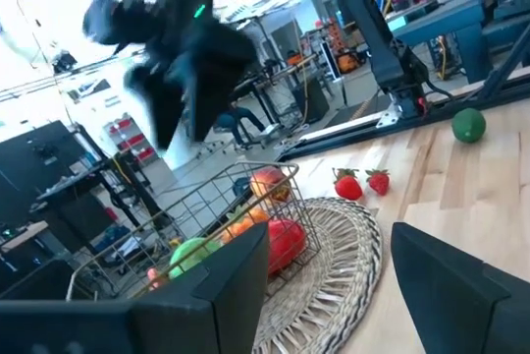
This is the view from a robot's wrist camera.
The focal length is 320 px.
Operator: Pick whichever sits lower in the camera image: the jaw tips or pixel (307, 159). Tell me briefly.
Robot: The jaw tips are lower in the camera image.
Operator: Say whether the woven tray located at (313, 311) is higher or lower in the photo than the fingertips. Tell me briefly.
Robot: The woven tray located at (313, 311) is lower in the photo.
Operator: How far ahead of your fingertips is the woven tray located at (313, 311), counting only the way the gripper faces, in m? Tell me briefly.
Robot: About 0.176 meters, forward only.
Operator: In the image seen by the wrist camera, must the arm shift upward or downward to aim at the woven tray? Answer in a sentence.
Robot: It's down.
